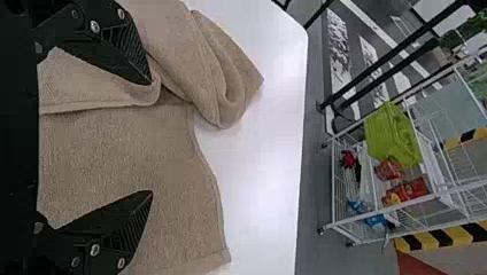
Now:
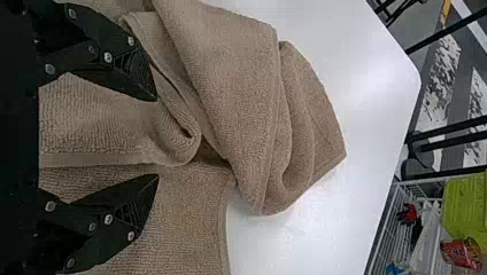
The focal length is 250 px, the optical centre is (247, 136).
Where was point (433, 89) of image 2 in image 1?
[335, 58]
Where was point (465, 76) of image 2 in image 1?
[355, 42]
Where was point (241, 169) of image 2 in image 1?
[195, 94]
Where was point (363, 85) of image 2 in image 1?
[266, 42]
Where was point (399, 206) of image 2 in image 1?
[338, 155]
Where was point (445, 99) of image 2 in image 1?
[346, 64]
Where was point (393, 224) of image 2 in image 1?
[338, 170]
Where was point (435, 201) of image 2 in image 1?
[364, 142]
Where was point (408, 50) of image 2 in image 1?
[303, 28]
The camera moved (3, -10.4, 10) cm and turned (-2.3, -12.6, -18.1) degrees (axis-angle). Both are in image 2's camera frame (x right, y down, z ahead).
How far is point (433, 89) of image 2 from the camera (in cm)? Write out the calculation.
In image 1: (335, 58)
Lens distortion: small
Corrected for the turn = (335, 58) rotated by (2.3, 12.6, 18.1) degrees = (429, 82)
Shift in y = 82 - 89 = -7 px, too small to triangulate
Estimated depth ≈ 250.8 cm
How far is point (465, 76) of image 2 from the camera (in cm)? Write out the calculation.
In image 1: (355, 42)
Lens distortion: small
Corrected for the turn = (355, 42) rotated by (2.3, 12.6, 18.1) degrees = (461, 70)
Shift in y = 70 - 76 = -6 px, too small to triangulate
Estimated depth ≈ 307.2 cm
